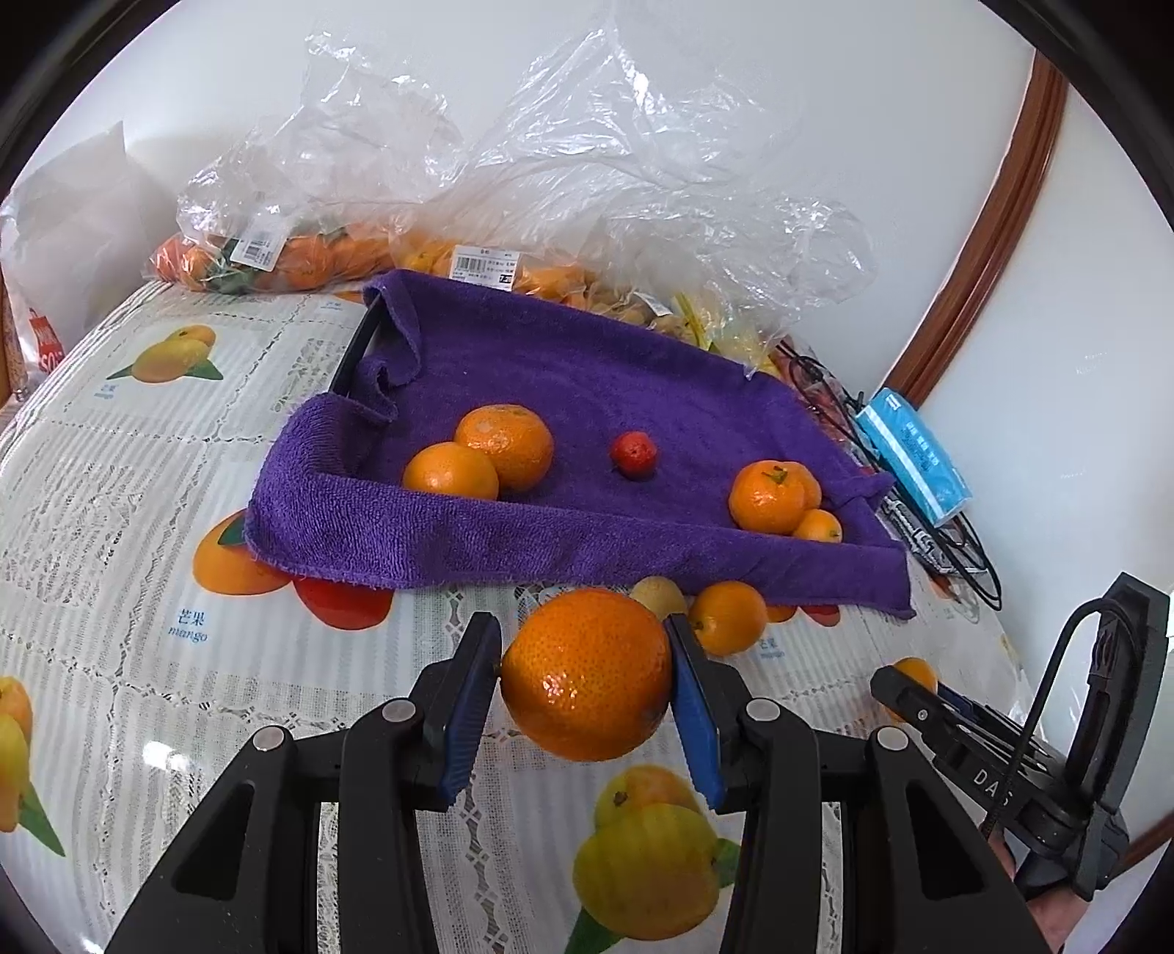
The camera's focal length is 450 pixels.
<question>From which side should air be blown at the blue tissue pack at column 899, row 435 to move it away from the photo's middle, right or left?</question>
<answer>left</answer>
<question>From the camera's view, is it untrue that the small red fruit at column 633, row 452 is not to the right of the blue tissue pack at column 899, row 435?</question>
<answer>no</answer>
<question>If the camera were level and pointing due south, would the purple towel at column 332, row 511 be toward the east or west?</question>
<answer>east</answer>
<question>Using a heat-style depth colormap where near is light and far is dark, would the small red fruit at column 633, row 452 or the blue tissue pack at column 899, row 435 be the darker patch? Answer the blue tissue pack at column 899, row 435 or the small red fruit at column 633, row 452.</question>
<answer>the blue tissue pack</answer>
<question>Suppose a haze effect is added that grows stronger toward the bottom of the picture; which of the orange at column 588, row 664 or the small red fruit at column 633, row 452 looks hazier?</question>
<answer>the orange</answer>
